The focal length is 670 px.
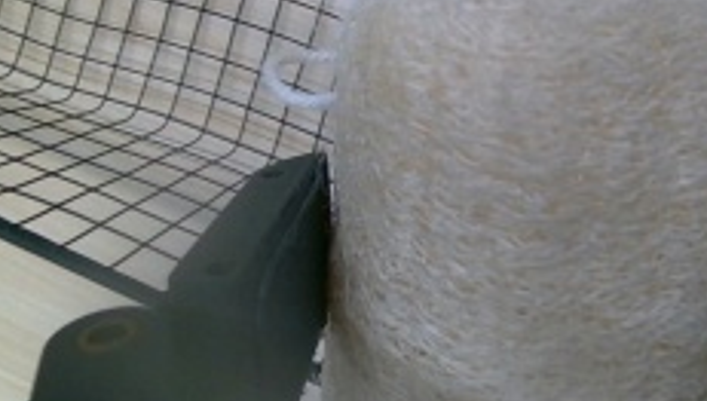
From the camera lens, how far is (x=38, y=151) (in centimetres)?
26.8

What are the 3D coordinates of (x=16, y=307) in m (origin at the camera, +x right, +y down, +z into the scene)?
(-0.130, 0.041, 0.289)

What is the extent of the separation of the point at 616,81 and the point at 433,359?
0.127 ft

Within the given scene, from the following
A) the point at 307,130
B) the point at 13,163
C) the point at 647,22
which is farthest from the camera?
the point at 13,163

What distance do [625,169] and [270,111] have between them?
0.172m

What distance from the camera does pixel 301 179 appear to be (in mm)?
99

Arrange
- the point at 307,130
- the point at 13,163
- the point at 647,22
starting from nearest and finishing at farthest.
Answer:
1. the point at 647,22
2. the point at 307,130
3. the point at 13,163

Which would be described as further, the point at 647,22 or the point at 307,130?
the point at 307,130

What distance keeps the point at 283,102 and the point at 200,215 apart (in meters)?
0.053

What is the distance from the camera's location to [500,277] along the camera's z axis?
0.245ft

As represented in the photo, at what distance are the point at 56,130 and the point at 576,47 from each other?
0.236 m

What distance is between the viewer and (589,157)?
69 mm

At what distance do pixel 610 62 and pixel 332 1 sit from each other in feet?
0.518

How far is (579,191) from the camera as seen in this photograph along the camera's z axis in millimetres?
70

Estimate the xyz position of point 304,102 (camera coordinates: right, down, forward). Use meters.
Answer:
(-0.015, -0.032, 0.223)

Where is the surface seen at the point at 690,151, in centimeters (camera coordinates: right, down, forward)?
(3.7, -0.5, 6.9)

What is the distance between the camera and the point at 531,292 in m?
0.074

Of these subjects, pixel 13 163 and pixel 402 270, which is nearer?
pixel 402 270

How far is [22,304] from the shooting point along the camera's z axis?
288 millimetres

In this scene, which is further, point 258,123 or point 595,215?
point 258,123

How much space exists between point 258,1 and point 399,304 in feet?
0.540

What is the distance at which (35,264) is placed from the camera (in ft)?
0.921

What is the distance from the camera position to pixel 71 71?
0.254m
